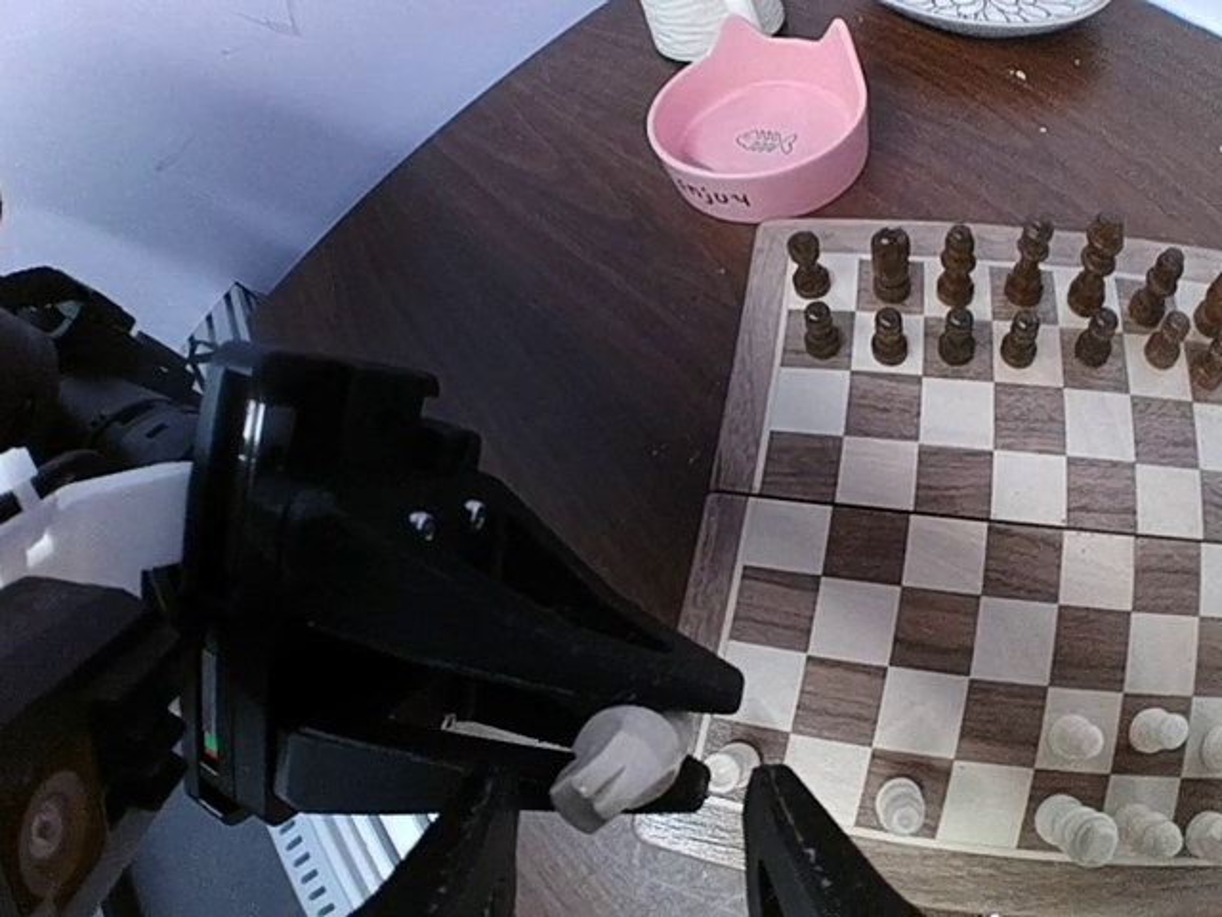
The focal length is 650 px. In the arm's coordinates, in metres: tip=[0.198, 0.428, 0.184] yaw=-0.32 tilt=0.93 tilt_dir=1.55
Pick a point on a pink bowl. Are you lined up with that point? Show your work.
Pink bowl: pixel (757, 128)
Going straight down, the gripper lands at: (631, 800)
Error right in the picture ≈ 0.033 m
Error up in the picture ≈ 0.337 m
Picture right, in the arm's axes = (cos(yaw), sin(yaw)) = (cos(-0.32), sin(-0.32)) = (0.949, -0.315)
Picture up, in the arm's axes = (-sin(yaw), cos(yaw)) = (0.315, 0.949)
Move = error right · picture right + error up · picture up = 0.033 · (0.949, -0.315) + 0.337 · (0.315, 0.949) = (0.137, 0.309) m
Target = tip + move = (0.198, 0.428) + (0.137, 0.309) = (0.335, 0.737) m
Length of the move = √(0.137² + 0.309²) = 0.338 m
Lined up (within 0.02 m)? 0.338 ≥ 0.02, so no
